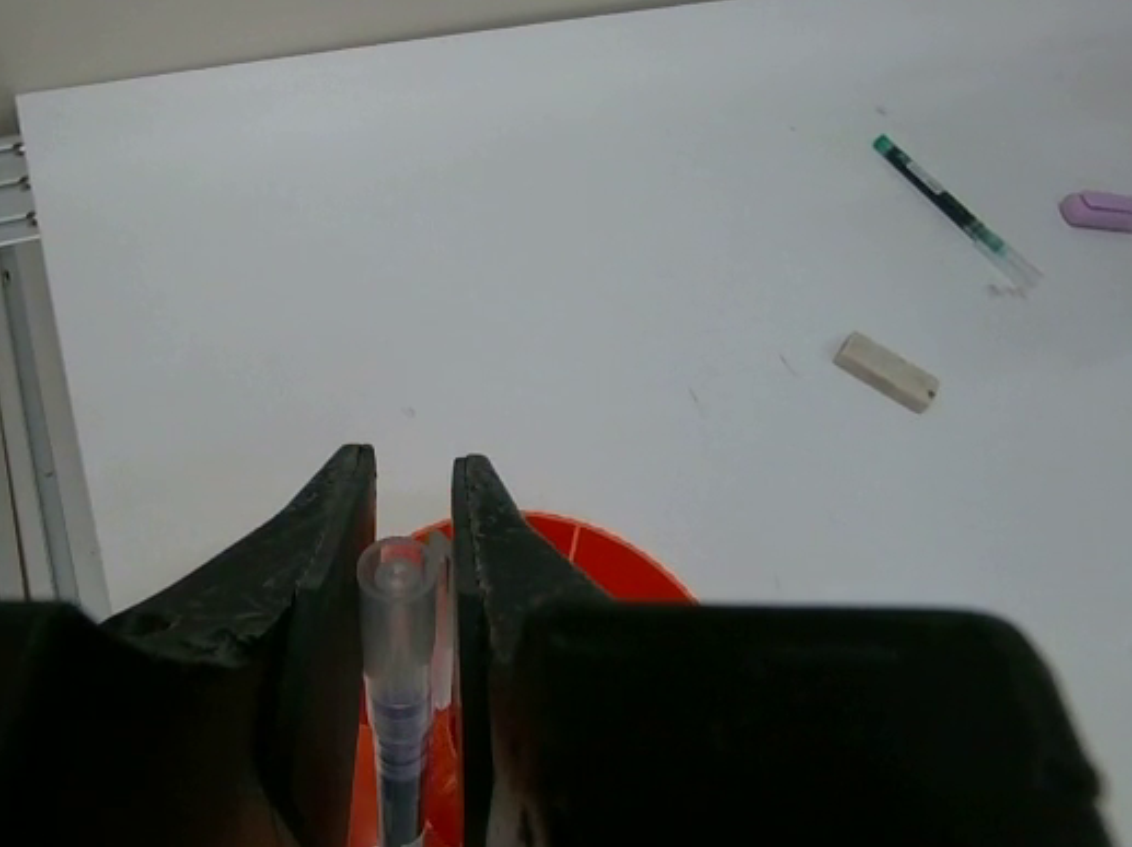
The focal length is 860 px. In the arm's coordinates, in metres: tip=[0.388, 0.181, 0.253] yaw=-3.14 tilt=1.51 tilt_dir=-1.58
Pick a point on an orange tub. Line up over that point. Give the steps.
Orange tub: at (620, 554)
Spot straight below the gripper: (375, 764)
Offset right in the picture ~ 0.081 m
Offset up in the picture ~ 0.055 m
Picture right, in the arm's axes = (cos(yaw), sin(yaw)) = (cos(-3.14), sin(-3.14)) = (-1.000, -0.002)
Picture up, in the arm's axes = (-sin(yaw), cos(yaw)) = (0.002, -1.000)
Move = offset right * picture right + offset up * picture up = 0.081 * (-1.000, -0.002) + 0.055 * (0.002, -1.000) = (-0.081, -0.055) m
Target = tip + move = (0.388, 0.181) + (-0.081, -0.055) = (0.307, 0.126) m
Distance to move = sqrt((-0.081)**2 + (-0.055)**2) = 0.098 m
Lined up before the move (within 0.02 m)? 0.098 >= 0.02, so no
